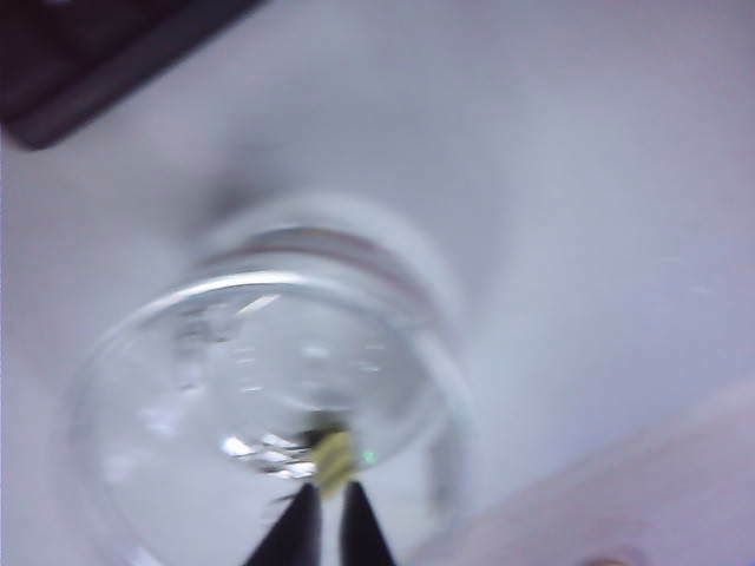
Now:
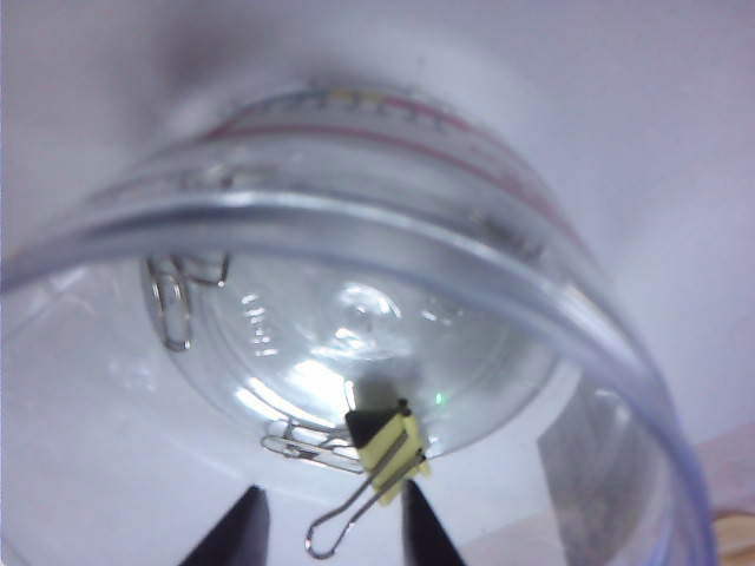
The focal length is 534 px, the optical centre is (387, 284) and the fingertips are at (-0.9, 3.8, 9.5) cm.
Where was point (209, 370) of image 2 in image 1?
[211, 413]
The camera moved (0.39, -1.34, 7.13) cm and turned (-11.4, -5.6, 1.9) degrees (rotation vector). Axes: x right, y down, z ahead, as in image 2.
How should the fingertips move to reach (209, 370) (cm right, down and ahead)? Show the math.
Same point in image 1: (211, 413)
Lens distortion: small
Corrected for the turn = (211, 413) rotated by (11.4, 5.6, -1.9) degrees = (274, 307)
Shift in x = 274 - 209 = 65 px
Pixels from centre = 274 - 387 = -113 px
Depth = (focal length · move right - pixels from centre · move ahead) / shift = (534 · 0.39 - (-113) · 7.13) / 65 = (208.26 - (-805.69)) / 65 = 1013.95 / 65 = 15.6 cm
Right of the camera = (x - centre x) · depth / focal length = (209 - 387) · 15.6 / 534 = -5.2 cm
Down from the camera = (y - centre y) · depth / focal length = (370 - 284) · 15.6 / 534 = 2.5 cm
Offset = (right, down, depth) - fingertips = (-5.2, 2.5, 15.6) - (-0.9, 3.8, 9.5) = (-4.3, -1.3, 6.1) cm
Would the fingertips close on that exact spot? no
